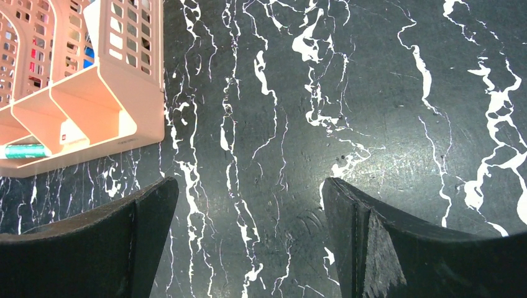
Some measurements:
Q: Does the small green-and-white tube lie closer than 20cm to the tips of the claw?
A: No.
